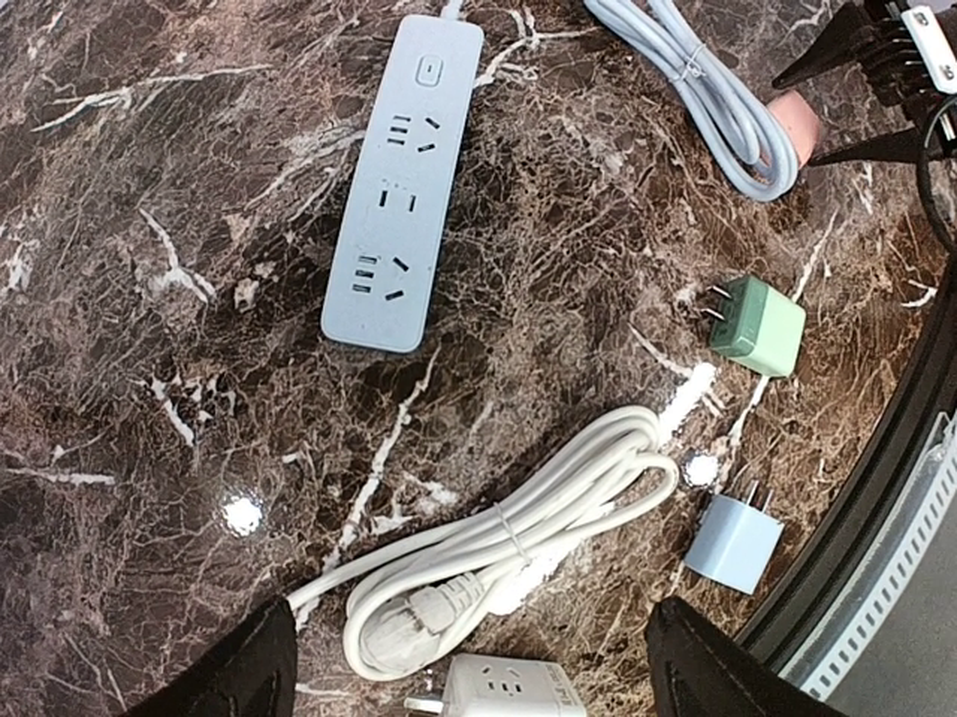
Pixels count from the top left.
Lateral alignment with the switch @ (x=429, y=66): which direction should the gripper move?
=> left
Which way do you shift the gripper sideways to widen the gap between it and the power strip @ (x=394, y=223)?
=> right
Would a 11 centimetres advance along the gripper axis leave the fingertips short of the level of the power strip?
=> yep
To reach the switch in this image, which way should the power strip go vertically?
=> up
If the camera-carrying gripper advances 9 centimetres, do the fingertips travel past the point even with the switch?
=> nope
